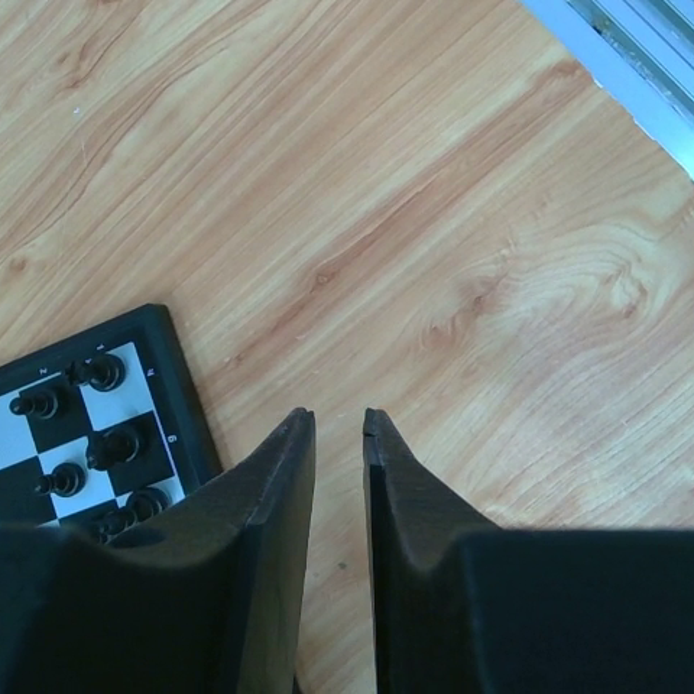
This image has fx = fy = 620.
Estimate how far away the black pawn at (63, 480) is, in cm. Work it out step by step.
True size: about 2.2 cm
Edge pixels: (38, 480), (84, 480)
Size in pixels = 84 - 38 = 46 px
Depth = focal length * true size / size in pixels = 620 * 2.2 / 46 = 29.7 cm
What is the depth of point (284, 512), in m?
0.090
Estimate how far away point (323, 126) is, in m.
0.288
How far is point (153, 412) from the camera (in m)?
0.281
